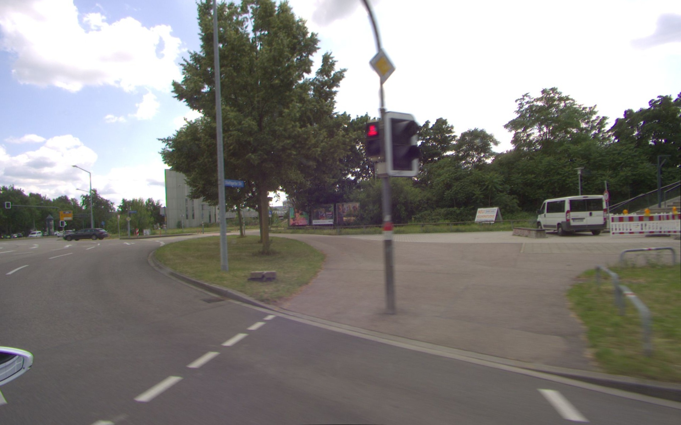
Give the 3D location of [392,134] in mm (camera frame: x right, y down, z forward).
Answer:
(821, -1285, 5518)

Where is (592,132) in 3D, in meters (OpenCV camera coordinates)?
(34.32, -11.30, 47.48)

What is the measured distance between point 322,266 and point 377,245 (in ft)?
24.8

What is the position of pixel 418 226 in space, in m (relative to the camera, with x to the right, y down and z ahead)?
(8.19, 0.71, 36.78)

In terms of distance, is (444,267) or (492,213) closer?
(444,267)

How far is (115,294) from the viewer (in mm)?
8027

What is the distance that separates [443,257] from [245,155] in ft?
28.1

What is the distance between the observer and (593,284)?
6820 mm

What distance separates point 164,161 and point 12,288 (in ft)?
26.0

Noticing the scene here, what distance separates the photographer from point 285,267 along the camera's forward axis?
39.1 ft

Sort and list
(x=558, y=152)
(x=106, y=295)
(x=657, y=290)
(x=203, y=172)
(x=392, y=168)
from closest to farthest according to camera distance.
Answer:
(x=392, y=168) < (x=657, y=290) < (x=106, y=295) < (x=203, y=172) < (x=558, y=152)

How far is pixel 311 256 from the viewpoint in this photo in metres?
14.0

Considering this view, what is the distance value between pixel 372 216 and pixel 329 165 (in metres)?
25.4

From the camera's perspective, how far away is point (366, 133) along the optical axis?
18.3ft

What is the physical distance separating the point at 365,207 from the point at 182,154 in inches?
1157

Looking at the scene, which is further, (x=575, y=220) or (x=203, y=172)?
(x=575, y=220)

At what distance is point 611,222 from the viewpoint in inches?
813

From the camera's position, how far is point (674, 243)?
44.3 ft

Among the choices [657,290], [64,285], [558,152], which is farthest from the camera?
[558,152]

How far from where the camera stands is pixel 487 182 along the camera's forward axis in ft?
131

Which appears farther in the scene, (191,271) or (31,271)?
(31,271)

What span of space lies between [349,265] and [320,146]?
5.14 meters

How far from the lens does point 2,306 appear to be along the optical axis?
22.4 feet
